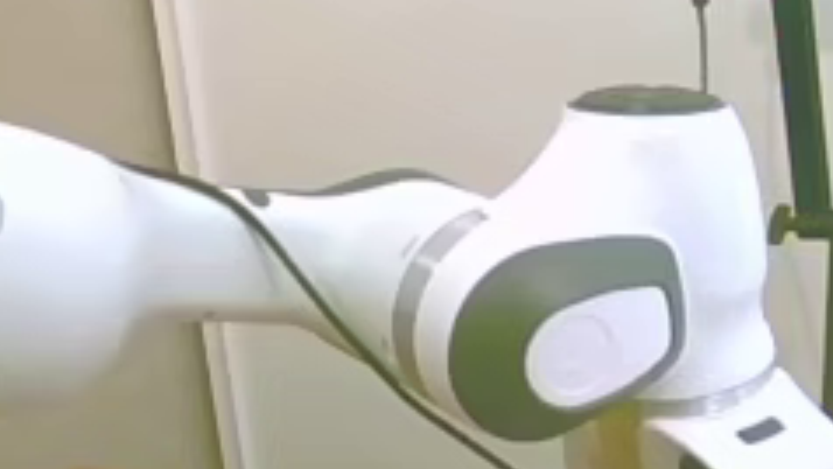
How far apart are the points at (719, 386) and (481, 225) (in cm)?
13.2
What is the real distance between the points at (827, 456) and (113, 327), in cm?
31.8
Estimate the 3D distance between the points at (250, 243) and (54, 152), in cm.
16.5
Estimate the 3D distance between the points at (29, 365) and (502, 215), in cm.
22.1
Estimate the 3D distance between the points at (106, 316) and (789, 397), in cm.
32.8
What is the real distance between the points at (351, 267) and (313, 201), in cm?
3.8
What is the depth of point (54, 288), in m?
0.444
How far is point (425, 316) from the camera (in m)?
0.572
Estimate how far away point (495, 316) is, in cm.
54.4
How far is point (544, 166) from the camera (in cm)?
58.4
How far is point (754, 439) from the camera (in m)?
0.599
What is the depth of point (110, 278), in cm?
45.8
